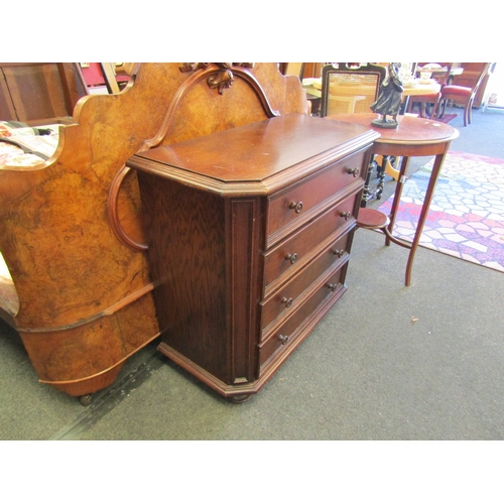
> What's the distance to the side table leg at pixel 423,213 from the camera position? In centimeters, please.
214.2 centimeters.
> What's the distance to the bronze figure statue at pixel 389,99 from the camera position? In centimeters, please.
200.2 centimeters.
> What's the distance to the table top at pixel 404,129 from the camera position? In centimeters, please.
203.5 centimeters.
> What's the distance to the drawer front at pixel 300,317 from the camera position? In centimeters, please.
184.6 centimeters.
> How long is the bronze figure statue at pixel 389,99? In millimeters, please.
286 millimeters.
